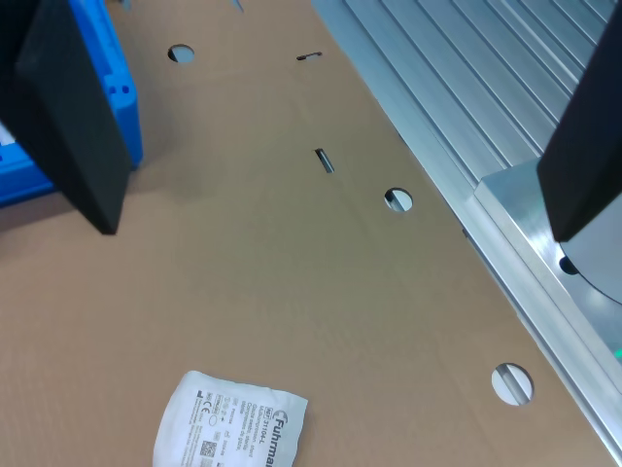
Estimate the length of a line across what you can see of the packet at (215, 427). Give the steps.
Physical size ~ 8.5 cm
Edge pixels: (162, 416), (296, 446)
Size in pixels = sqrt((296 - 162)**2 + (446 - 416)**2) = 137 px
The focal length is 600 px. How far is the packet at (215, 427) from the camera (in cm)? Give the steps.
Depth = focal length * physical size / size in pixels = 600 * 8.5 / 137 = 37.2 cm
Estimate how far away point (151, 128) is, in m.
0.520
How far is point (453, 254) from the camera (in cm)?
49.2
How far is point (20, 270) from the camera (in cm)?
43.4
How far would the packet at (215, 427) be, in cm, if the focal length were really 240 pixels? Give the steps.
Depth = focal length * physical size / size in pixels = 240 * 8.5 / 137 = 14.9 cm
